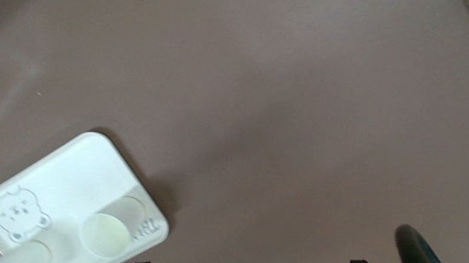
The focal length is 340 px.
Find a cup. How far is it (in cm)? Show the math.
Location: (109, 229)
Edges: (102, 208), (126, 246)
Size in the image = √((126 - 102)² + (246 - 208)²) = 45 px
Physical size ≈ 6.8 cm
Depth = focal length × physical size / size in the image = 340 × 6.8 / 45 = 51.4 cm
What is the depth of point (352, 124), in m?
0.51
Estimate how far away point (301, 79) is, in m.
0.50
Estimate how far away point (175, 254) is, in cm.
59.7
